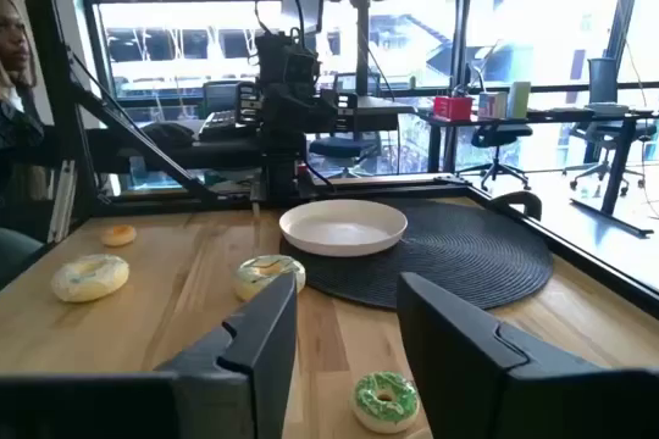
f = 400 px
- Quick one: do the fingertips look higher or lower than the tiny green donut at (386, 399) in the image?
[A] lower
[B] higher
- [B] higher
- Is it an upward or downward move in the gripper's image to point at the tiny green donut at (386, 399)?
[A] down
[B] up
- [A] down
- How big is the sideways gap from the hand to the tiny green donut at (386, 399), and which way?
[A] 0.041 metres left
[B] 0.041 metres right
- [B] 0.041 metres right
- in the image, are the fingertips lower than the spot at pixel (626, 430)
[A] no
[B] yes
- [A] no
